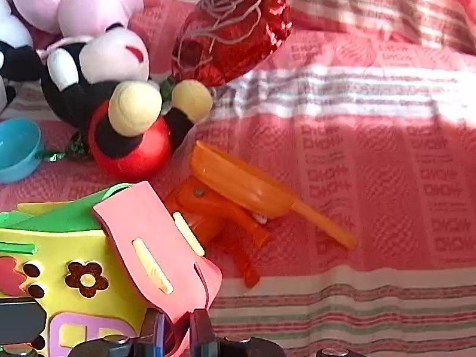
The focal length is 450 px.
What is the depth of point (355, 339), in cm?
28.4
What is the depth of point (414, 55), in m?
0.455
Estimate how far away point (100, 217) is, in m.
0.144
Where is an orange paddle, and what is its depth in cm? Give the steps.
Location: (244, 184)
Opposite edges: (191, 156), (356, 243)
Span in the image = sqrt((356 - 191)^2 + (243 - 156)^2) = 187 px
True span: about 14.4 cm
Distance = focal length * true span / span in the image = 450 * 14.4 / 187 = 34.7 cm
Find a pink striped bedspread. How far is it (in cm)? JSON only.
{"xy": [377, 111], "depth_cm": 40.9}
